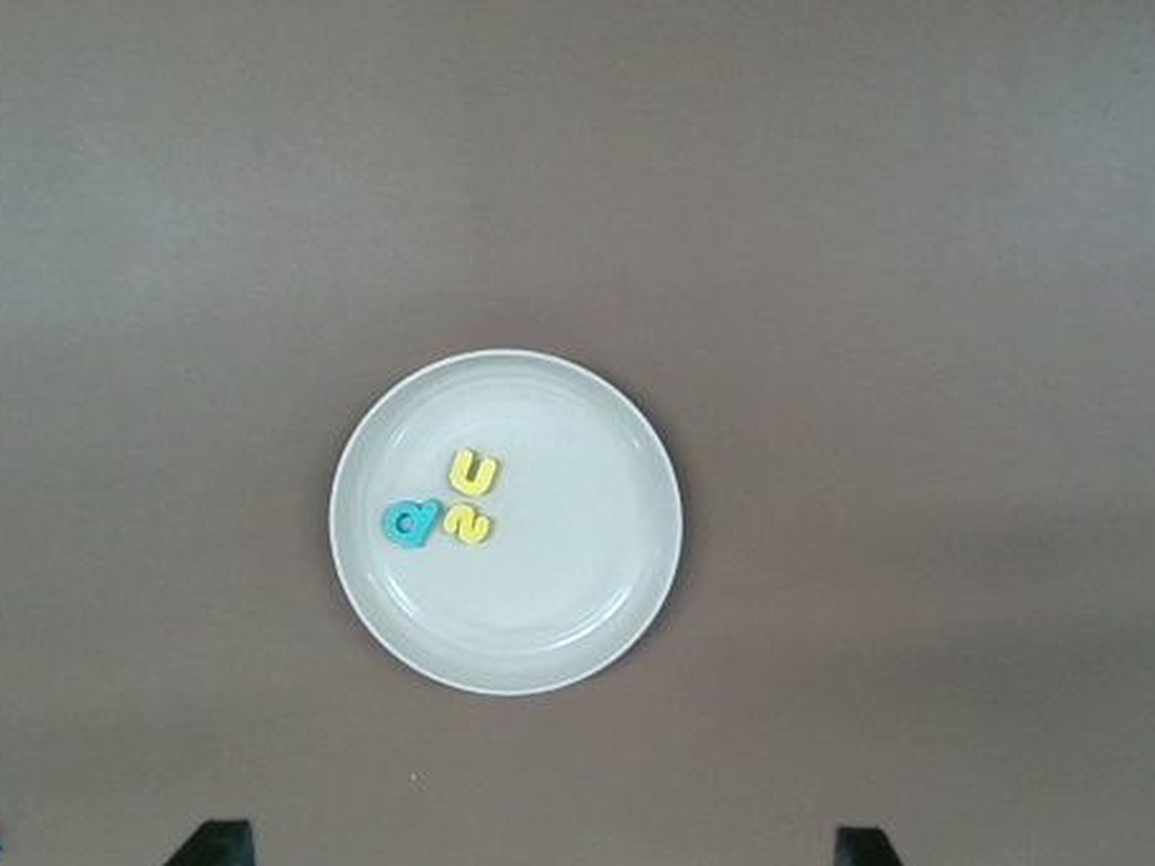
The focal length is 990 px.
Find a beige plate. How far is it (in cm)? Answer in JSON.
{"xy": [564, 631], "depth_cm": 58.2}
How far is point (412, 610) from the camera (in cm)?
57.7
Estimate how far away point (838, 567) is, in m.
0.58
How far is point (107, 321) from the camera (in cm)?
55.8
